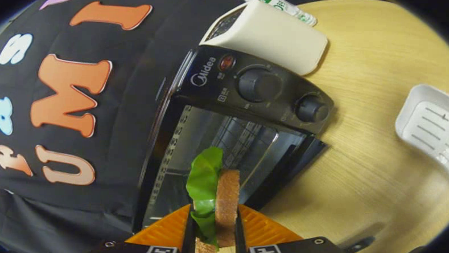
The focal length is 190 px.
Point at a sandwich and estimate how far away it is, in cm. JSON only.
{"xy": [215, 217], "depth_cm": 11.6}
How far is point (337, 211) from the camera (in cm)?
16.7
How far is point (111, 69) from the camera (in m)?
0.545
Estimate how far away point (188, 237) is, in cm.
9.3
